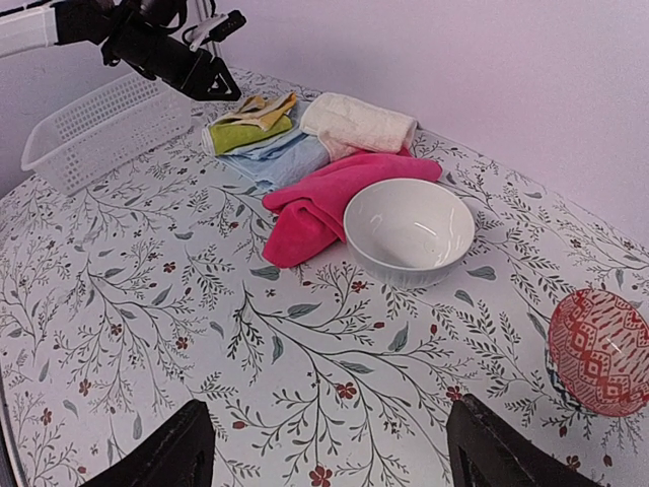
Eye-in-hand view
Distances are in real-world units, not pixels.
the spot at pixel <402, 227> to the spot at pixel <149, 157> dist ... 46.5 cm
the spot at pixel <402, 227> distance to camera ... 34.2 cm
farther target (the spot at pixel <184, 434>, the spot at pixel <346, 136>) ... The spot at pixel <346, 136>
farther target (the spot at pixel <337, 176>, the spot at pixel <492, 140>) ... The spot at pixel <492, 140>
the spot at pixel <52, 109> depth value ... 61.0 cm
